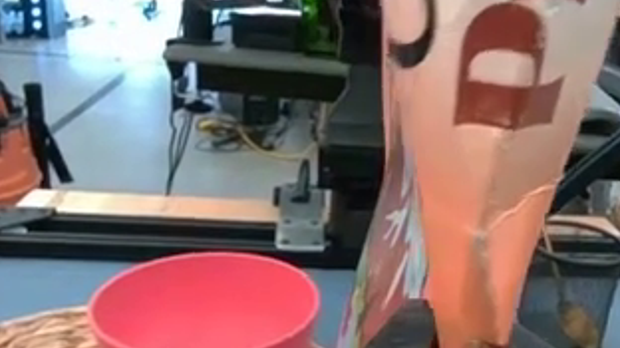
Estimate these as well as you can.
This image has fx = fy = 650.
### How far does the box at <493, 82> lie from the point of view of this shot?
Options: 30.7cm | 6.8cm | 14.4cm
6.8cm

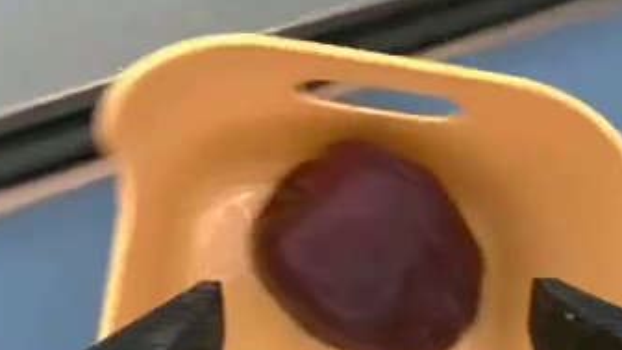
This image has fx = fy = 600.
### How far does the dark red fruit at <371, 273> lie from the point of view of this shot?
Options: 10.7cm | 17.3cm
17.3cm

